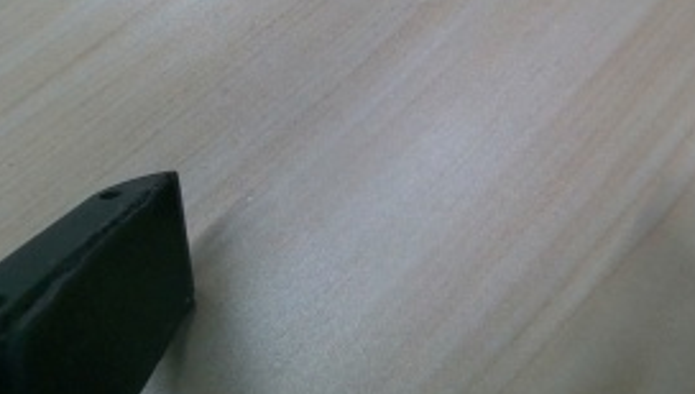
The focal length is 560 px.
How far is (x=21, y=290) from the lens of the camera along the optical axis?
0.06 m

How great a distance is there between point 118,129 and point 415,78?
68 millimetres

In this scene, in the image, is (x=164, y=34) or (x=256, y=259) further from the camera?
(x=164, y=34)

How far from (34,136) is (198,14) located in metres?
0.05

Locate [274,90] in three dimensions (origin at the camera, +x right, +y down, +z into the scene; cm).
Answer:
(-1.7, -2.5, 12.9)

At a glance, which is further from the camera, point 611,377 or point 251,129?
point 251,129

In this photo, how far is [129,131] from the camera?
0.418 feet

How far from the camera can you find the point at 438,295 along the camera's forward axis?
10.6 centimetres

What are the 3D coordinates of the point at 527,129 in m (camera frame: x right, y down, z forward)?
(0.040, -0.015, 0.118)

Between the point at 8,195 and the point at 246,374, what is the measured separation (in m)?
0.07

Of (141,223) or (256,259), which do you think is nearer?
(141,223)

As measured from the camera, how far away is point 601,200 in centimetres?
11.0

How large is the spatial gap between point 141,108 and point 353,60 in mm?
49

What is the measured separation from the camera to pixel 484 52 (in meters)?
0.13

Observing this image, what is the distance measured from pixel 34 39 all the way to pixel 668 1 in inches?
6.15

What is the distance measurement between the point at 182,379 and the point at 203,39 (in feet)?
0.25

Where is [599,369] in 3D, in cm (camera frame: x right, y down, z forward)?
(4.5, 3.1, 9.7)

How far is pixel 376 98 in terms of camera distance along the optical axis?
0.411ft

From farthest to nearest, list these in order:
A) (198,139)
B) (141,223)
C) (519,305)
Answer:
1. (198,139)
2. (519,305)
3. (141,223)

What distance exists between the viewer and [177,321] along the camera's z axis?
98 mm

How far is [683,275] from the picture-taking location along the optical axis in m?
0.10

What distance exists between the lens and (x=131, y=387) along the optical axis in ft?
0.26

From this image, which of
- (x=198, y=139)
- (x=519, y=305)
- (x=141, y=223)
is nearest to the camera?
(x=141, y=223)
